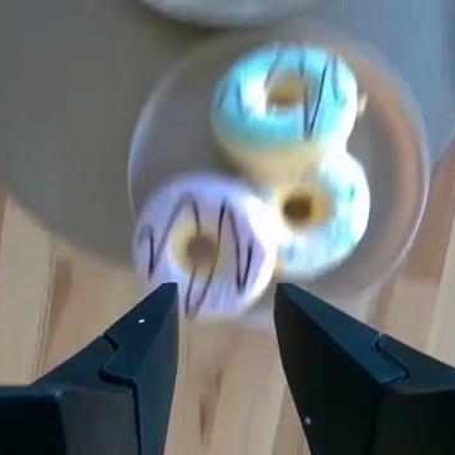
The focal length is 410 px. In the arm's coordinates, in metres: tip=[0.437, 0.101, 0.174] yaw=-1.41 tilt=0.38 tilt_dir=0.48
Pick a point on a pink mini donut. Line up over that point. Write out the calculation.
Pink mini donut: pixel (207, 226)
Where the gripper would land: (238, 264)
Offset right in the image ≈ -0.018 m
Offset up in the image ≈ 0.020 m
Image right, in the arm's axes = (cos(yaw), sin(yaw)) = (cos(-1.41), sin(-1.41)) = (0.160, -0.987)
Image up, in the arm's axes = (-sin(yaw), cos(yaw)) = (0.987, 0.160)
Move = offset right * image right + offset up * image up = -0.018 * (0.160, -0.987) + 0.020 * (0.987, 0.160) = (0.017, 0.021) m
New position = tip + move = (0.437, 0.101) + (0.017, 0.021) = (0.454, 0.122) m
Length of the move = sqrt(0.017^2 + 0.021^2) = 0.027 m
Lined up already (within 0.02 m)? 0.027 >= 0.02, so no
